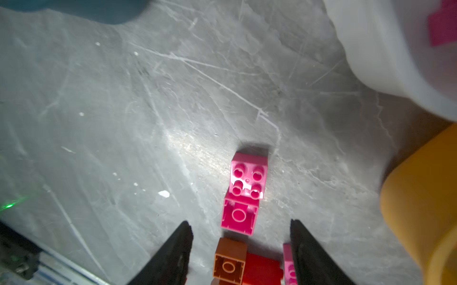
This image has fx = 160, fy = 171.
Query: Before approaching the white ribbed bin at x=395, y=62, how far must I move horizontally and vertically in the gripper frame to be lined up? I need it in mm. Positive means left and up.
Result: -62, 85
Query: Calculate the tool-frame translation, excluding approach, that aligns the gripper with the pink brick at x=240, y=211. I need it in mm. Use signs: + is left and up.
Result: -1, -39
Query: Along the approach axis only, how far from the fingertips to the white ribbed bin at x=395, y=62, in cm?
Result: 1.1
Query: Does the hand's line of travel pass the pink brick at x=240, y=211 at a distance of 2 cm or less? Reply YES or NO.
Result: NO.
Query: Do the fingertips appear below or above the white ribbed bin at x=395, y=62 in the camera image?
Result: Below.
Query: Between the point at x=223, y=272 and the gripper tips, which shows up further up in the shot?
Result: The gripper tips.
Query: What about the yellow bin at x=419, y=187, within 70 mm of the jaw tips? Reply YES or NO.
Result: NO.
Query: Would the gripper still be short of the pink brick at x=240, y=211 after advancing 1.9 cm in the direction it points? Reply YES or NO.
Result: YES.
